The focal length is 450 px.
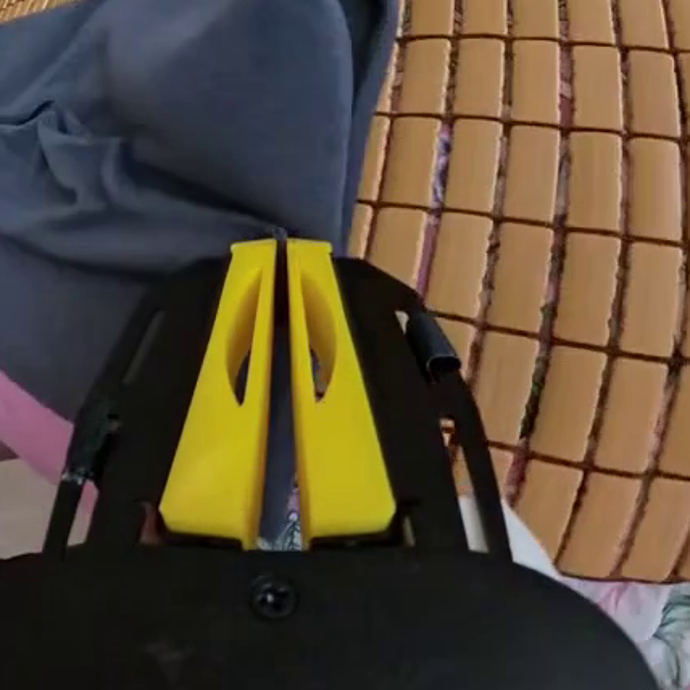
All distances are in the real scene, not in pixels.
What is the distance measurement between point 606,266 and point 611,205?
2.3 cm

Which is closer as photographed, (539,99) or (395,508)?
(395,508)

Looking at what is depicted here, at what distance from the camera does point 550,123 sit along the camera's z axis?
0.160 meters

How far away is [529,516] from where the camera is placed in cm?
16.3

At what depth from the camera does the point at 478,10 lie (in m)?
0.166

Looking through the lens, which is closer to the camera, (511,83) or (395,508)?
(395,508)

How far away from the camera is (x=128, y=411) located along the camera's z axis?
0.236 ft

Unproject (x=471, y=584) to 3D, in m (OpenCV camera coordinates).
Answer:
(0.017, 0.031, 0.054)

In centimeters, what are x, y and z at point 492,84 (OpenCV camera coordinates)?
(6.7, -10.7, 16.7)

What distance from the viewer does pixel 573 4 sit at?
151 millimetres

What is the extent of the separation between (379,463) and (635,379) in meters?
0.128

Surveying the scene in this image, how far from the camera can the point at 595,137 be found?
6.03 inches

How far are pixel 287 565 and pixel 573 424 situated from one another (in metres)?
0.138

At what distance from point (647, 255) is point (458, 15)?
135 mm

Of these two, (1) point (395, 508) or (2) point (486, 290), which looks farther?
(2) point (486, 290)

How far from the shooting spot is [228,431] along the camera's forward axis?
7.3 centimetres

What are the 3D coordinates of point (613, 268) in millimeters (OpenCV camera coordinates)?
(101, -23, 153)

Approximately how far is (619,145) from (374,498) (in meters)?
0.165

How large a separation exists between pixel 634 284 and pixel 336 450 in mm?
138

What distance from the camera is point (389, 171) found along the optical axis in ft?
0.600

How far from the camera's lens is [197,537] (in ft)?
0.202
